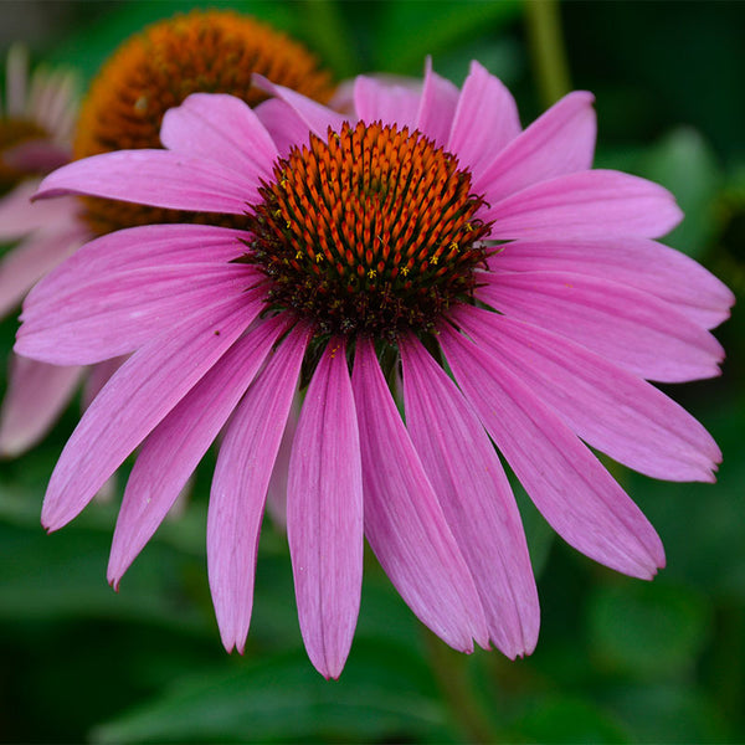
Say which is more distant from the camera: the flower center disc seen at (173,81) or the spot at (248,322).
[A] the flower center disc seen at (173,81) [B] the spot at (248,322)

[A] the flower center disc seen at (173,81)

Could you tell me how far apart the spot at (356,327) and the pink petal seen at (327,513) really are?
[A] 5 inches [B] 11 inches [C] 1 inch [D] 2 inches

[C] 1 inch

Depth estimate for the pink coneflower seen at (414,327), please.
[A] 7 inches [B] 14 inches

[A] 7 inches

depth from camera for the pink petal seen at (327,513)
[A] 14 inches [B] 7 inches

[B] 7 inches

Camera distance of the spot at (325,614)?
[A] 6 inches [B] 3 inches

[A] 6 inches

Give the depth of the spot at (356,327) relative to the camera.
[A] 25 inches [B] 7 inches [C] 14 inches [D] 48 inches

[B] 7 inches

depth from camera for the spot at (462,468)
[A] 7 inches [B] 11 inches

[A] 7 inches

